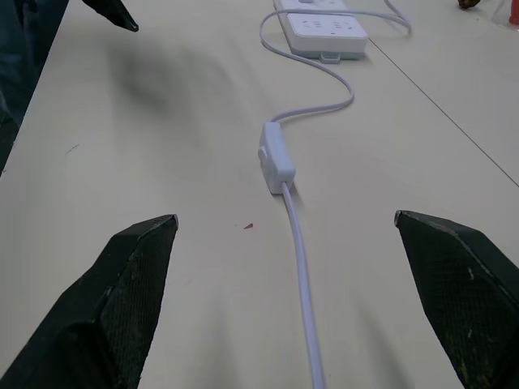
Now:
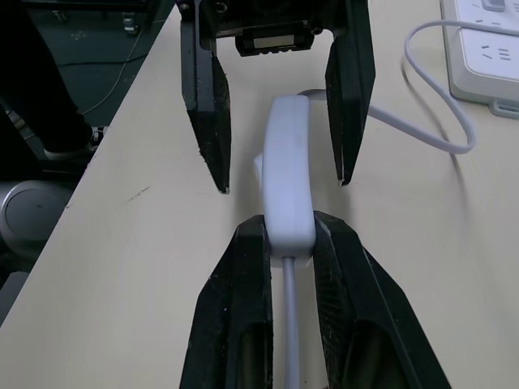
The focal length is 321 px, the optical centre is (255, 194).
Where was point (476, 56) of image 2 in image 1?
[300, 27]
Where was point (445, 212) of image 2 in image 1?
[305, 118]
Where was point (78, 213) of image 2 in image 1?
[19, 171]
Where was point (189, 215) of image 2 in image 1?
[119, 153]
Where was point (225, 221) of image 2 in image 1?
[149, 151]
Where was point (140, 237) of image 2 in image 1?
[82, 175]
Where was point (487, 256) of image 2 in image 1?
[336, 136]
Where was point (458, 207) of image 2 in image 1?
[312, 114]
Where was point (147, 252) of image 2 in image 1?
[91, 182]
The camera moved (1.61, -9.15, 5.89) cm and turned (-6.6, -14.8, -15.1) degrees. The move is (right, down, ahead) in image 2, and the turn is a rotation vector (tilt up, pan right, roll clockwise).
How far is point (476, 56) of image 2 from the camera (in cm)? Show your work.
In image 1: (300, 27)
Lens distortion: small
With the camera's turn undone = (300, 27) rotated by (6.6, 14.8, 15.1) degrees = (452, -9)
Shift in y = -9 − 56 = -65 px
Pixels from centre = -9 − 194 = -203 px
Depth = (focal length × move down − pixels from centre × move ahead) / shift = (321 × (-9.15) − (-203) × 5.89) / (-65) = (-2937.15 − (-1195.67)) / (-65) = -1741.48 / (-65) = 26.8 cm
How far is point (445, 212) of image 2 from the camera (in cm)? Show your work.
In image 1: (305, 118)
Lens distortion: small
With the camera's turn undone = (305, 118) rotated by (6.6, 14.8, 15.1) degrees = (425, 99)
Shift in y = 99 − 212 = -113 px
Pixels from centre = 99 − 194 = -95 px
Depth = (focal length × move down − pixels from centre × move ahead) / shift = (321 × (-9.15) − (-95) × 5.89) / (-113) = (-2937.15 − (-559.55)) / (-113) = -2377.6 / (-113) = 21.0 cm
